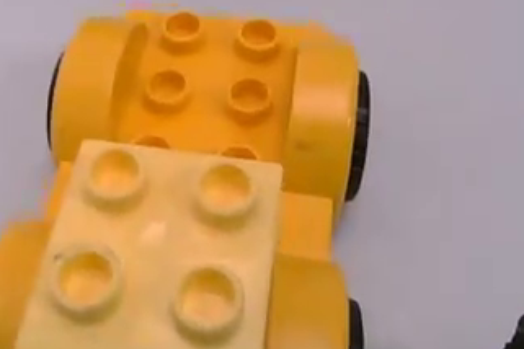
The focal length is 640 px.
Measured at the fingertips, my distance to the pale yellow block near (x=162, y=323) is 0.016 m.
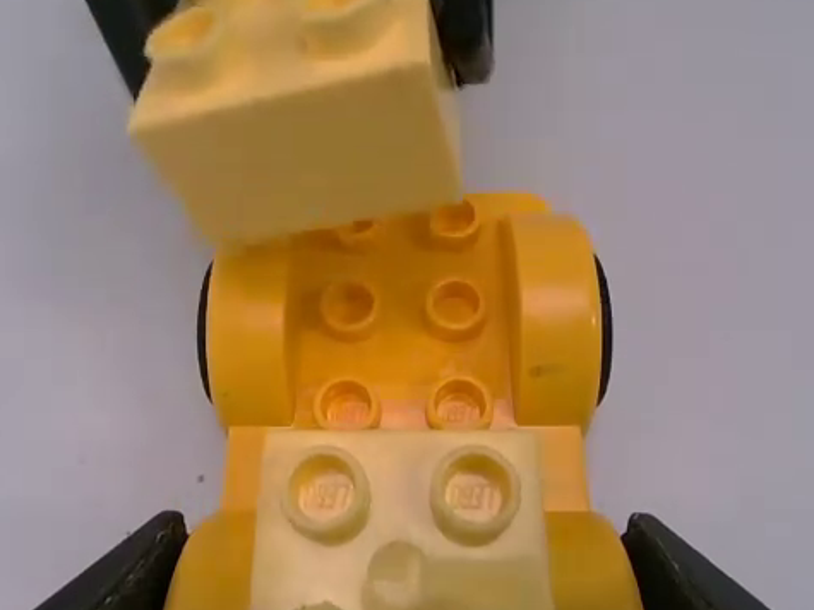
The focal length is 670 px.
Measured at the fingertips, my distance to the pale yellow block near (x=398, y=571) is 0.026 m.
